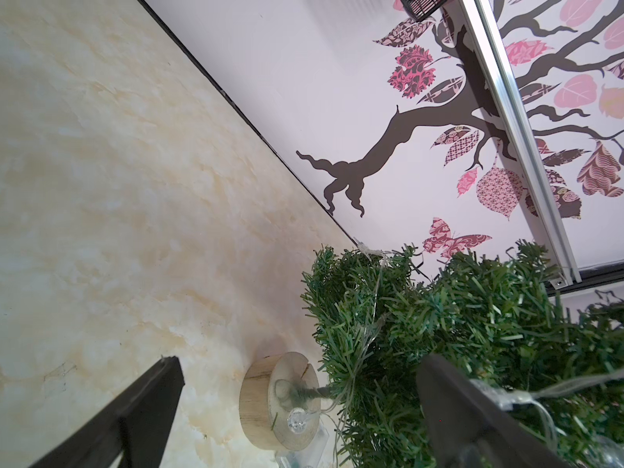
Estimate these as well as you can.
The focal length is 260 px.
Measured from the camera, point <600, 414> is 152 millimetres away.
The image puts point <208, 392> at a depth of 285 millimetres.
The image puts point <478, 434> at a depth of 67 millimetres.
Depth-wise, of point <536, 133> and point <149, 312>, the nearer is point <149, 312>.
